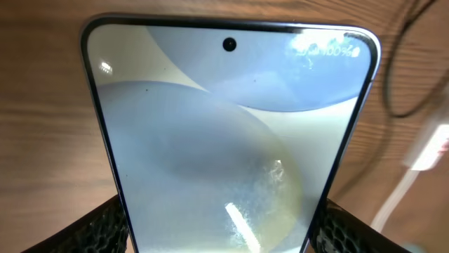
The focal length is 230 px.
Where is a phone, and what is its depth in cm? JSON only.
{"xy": [228, 97], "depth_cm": 6.4}
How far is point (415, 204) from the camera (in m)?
0.598
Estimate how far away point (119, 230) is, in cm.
8.3
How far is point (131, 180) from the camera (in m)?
0.080
